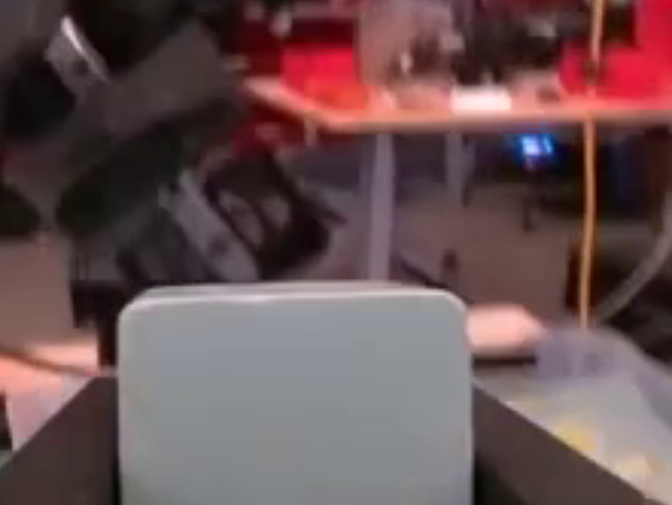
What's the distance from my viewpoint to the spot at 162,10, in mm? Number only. 233
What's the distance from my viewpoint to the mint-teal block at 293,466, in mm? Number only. 84
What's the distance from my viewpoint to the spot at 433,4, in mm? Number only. 2763
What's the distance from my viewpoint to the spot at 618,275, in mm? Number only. 3258
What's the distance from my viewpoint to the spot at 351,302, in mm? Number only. 85
